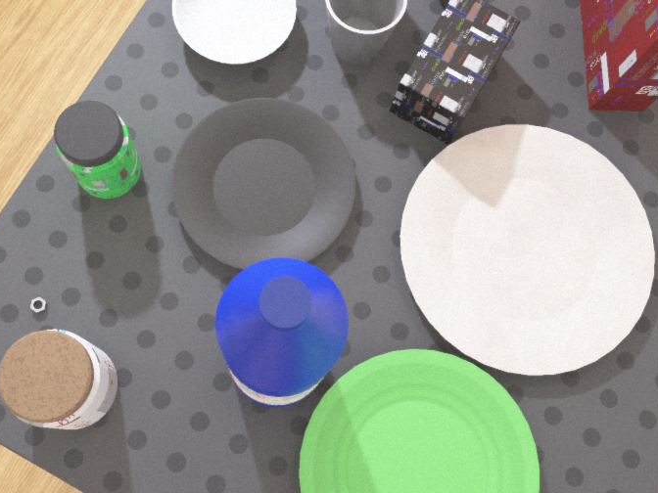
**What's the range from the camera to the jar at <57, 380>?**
633 mm

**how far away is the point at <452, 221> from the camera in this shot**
799 mm

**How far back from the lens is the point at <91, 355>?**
656 mm

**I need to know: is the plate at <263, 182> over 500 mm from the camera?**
Yes

